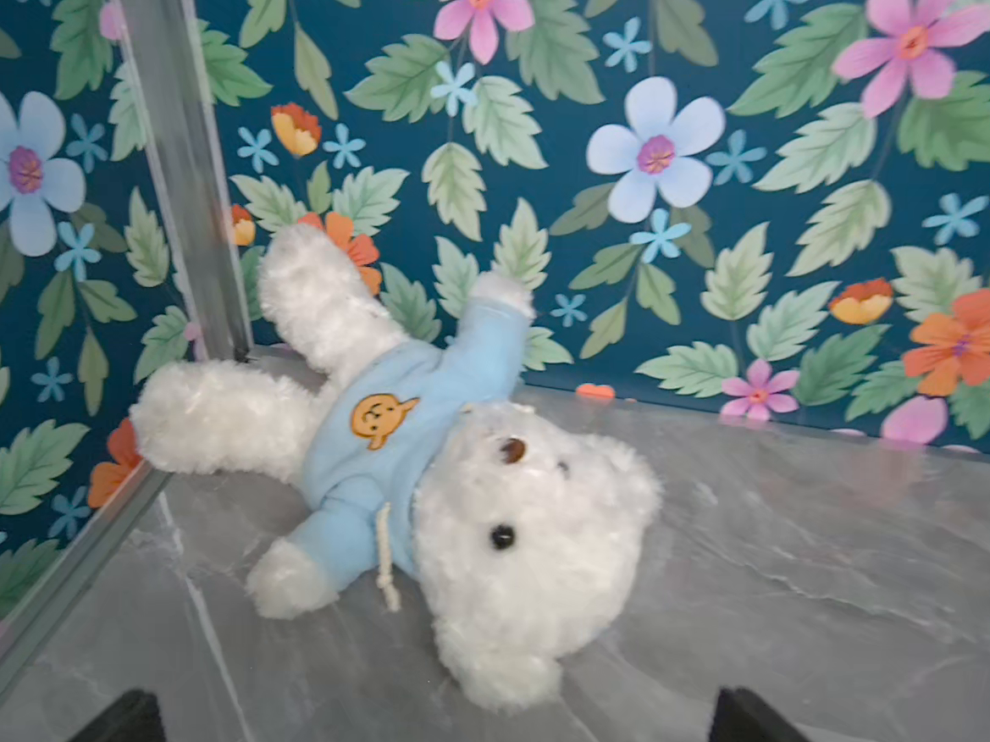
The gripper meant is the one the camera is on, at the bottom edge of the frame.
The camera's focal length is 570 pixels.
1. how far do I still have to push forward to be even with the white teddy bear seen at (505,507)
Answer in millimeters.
about 153 millimeters
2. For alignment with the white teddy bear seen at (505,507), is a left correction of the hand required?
no
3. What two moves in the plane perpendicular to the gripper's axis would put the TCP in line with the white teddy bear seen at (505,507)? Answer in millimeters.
27 millimeters right, then 76 millimeters down
